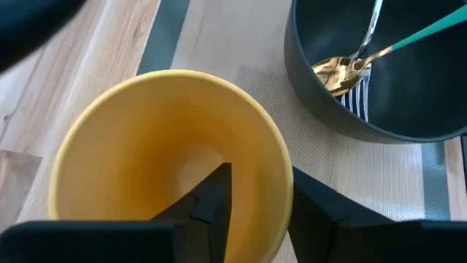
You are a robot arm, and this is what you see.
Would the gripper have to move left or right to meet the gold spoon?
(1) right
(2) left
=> 1
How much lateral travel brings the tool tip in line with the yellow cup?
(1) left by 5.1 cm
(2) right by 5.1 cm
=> 1
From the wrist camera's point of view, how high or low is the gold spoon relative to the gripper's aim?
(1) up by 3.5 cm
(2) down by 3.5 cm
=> 1
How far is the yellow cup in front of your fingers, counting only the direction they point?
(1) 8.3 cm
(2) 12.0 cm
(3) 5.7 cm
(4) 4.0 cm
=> 4
